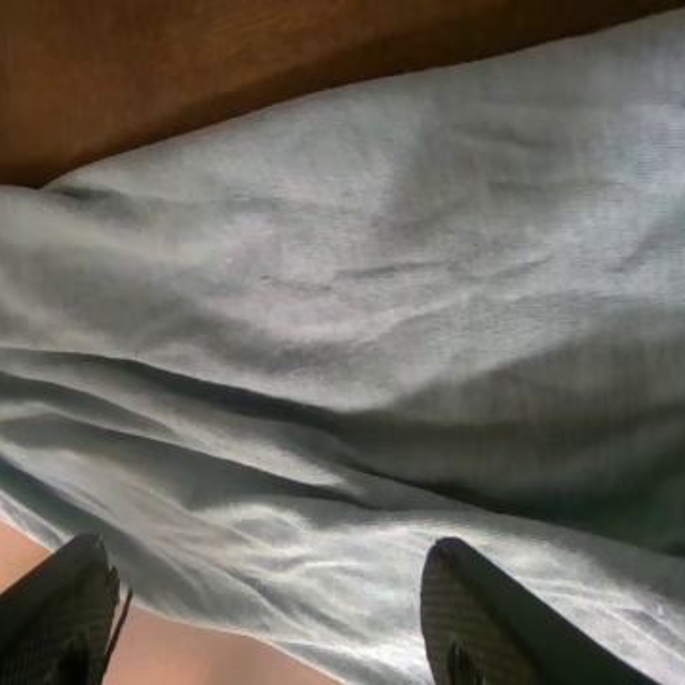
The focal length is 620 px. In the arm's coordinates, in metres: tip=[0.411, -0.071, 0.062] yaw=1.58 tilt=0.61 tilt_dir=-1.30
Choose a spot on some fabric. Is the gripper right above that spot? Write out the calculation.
Fabric: pixel (465, 303)
Spot straight below the gripper: (437, 354)
Error right in the picture ≈ 0.004 m
Error up in the picture ≈ 0.015 m
Picture right, in the arm's axes = (cos(yaw), sin(yaw)) = (cos(1.58), sin(1.58)) = (-0.009, 1.000)
Picture up, in the arm's axes = (-sin(yaw), cos(yaw)) = (-1.000, -0.009)
Move = error right · picture right + error up · picture up = 0.004 · (-0.009, 1.000) + 0.015 · (-1.000, -0.009) = (-0.015, 0.004) m
New position = tip + move = (0.411, -0.071) + (-0.015, 0.004) = (0.396, -0.067) m
Distance to move = √((-0.015)² + 0.004²) = 0.016 m
Lined up (within 0.02 m)? 0.016 < 0.02, so yes
